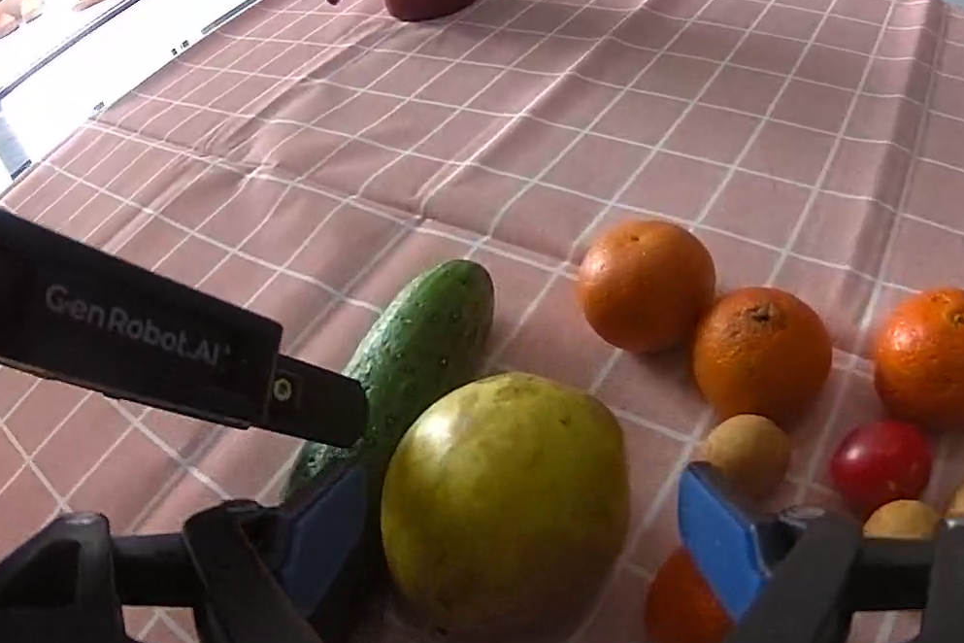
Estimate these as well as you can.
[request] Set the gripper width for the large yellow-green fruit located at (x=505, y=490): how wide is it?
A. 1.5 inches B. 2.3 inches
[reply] B
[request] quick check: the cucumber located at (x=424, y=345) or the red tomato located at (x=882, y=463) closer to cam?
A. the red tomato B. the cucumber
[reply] A
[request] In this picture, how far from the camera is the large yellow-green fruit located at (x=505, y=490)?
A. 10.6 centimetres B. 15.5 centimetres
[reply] B
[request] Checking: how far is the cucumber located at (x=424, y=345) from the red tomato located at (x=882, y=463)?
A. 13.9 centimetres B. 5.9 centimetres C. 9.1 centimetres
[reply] A
